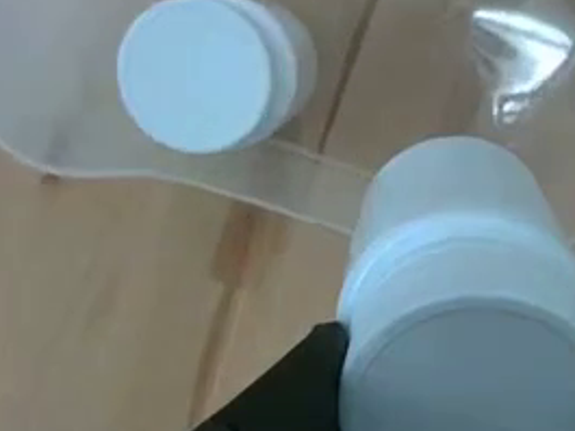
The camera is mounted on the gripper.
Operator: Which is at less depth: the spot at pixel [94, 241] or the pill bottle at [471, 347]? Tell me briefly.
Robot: The pill bottle at [471, 347] sits closer.
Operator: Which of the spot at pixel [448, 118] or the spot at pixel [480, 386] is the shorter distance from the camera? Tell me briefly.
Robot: The nearer one is the spot at pixel [480, 386].
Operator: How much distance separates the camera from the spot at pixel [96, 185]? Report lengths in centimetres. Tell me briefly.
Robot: 26.9 cm.
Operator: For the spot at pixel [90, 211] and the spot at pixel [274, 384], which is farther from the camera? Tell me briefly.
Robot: The spot at pixel [90, 211] is farther.
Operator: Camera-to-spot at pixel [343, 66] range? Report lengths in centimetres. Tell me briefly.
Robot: 25.2 cm or so.
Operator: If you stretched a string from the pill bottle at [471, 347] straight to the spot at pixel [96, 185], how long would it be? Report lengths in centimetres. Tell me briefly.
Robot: I get 20.7 cm.
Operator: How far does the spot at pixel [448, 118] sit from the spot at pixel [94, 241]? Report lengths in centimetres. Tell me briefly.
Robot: About 13.8 cm, straight-line.
